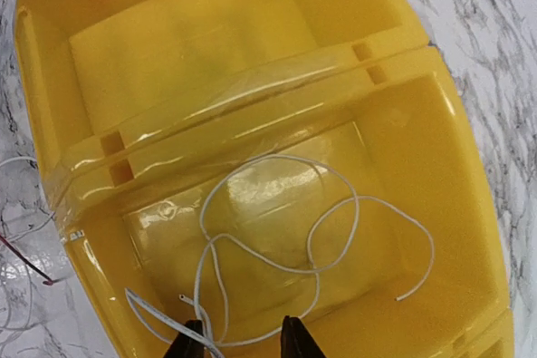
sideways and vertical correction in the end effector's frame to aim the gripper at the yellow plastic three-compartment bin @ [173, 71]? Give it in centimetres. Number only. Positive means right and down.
(-3.8, -6.7)
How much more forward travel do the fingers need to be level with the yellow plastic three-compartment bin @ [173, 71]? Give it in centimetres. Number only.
11.7
